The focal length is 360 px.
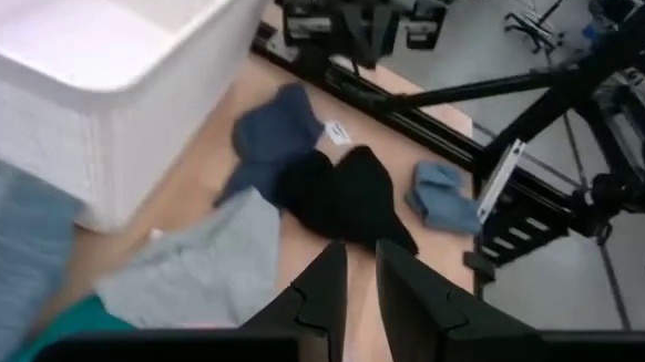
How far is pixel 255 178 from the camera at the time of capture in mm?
466

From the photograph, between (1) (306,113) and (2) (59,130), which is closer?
(2) (59,130)

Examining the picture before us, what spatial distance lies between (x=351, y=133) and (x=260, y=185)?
0.696ft

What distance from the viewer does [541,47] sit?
4.191m

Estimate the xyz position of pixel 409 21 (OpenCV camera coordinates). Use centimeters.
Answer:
(10.2, -18.8, 42.4)

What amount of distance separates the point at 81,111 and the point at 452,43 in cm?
358.6

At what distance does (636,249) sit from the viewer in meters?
2.561

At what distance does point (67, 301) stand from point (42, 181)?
0.365 feet

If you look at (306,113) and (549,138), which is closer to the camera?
(306,113)

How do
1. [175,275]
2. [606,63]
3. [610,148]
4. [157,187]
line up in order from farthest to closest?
[610,148] → [606,63] → [157,187] → [175,275]

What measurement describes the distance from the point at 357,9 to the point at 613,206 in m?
0.621

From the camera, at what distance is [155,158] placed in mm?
334

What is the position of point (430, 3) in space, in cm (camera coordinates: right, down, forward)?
(12.2, -20.0, 40.5)

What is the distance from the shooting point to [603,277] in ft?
7.318

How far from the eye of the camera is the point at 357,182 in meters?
0.485

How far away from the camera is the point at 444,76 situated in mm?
2888

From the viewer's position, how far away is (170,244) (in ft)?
1.212

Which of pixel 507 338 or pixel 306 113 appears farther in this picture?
pixel 306 113

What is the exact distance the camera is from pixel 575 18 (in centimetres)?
438.5

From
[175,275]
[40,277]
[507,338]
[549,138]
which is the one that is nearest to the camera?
[507,338]

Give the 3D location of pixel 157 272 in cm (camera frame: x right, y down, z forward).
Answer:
(-15.9, 8.9, 34.4)

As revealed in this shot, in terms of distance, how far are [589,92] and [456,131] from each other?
22.8 cm

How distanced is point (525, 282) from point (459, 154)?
5.344ft
